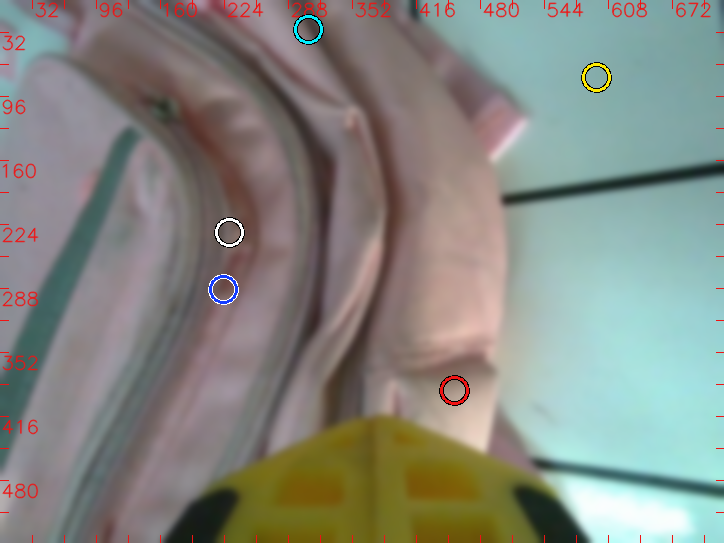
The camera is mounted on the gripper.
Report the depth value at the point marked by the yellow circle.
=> The estimated depth of the point marked by the yellow circle from the camera is 15.1 centimeters.
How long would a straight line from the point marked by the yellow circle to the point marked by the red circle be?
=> The point marked by the yellow circle and the point marked by the red circle sit about 11.6 centimeters from each other.
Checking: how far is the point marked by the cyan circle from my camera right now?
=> From the viewpoint of this photo, the point marked by the cyan circle is 15.8 centimeters away.
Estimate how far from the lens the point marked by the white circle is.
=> The distance between the lens and the point marked by the white circle is 14.3 centimeters.
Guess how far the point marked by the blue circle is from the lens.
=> Measured from the camera, the point marked by the blue circle is 14.8 centimeters away.
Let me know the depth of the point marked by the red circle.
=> The range from the camera to the point marked by the red circle is 13.7 centimeters.
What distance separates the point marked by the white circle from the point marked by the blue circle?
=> The distance separating the point marked by the white circle and the point marked by the blue circle is roughly 1.9 centimeters.
